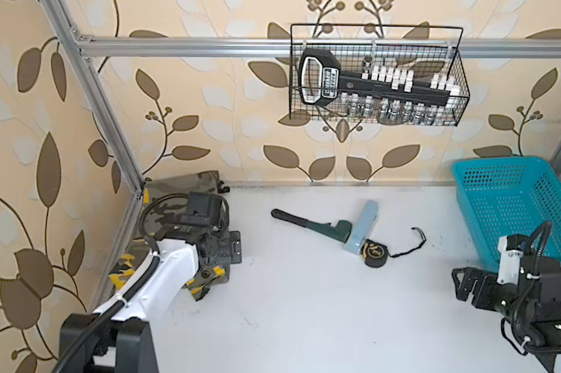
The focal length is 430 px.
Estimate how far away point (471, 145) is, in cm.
117.3
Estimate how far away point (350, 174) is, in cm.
124.6
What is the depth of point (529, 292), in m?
0.661
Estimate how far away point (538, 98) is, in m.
1.049
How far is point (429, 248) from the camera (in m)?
1.099
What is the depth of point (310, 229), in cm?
112.6
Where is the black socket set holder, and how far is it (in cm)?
(321, 81), 86.6 cm
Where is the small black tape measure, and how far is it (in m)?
(374, 254), 1.039 m
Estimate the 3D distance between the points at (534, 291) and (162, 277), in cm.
54.5
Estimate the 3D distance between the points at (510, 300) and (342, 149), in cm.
61.6
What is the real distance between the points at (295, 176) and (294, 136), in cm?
13.6
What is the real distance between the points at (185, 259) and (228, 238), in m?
0.236
